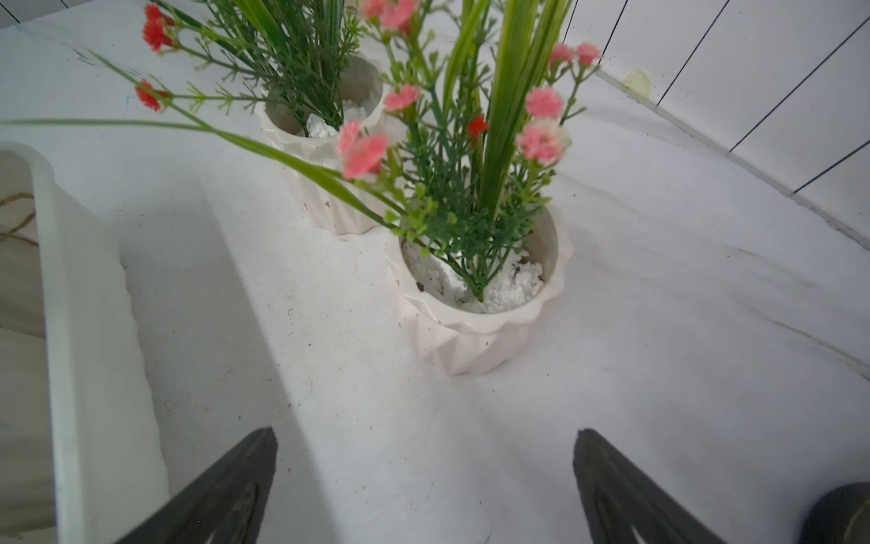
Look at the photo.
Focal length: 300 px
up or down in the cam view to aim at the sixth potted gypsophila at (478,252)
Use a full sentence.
From the wrist cam's viewpoint, getting the tool on the sixth potted gypsophila at (478,252) means going up.
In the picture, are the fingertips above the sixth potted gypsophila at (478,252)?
No.
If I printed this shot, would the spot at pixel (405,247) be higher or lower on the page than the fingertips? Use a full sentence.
The spot at pixel (405,247) is higher in the shot.
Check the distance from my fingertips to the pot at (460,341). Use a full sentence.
The gap from the gripper tips to the pot at (460,341) is around 47 mm.
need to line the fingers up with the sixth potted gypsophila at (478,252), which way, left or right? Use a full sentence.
From the hand's current position, the sixth potted gypsophila at (478,252) is to the right.
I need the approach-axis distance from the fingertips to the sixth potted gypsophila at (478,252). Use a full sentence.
Depth-wise, along the approach, the sixth potted gypsophila at (478,252) lies in front of the fingers by 55 mm.
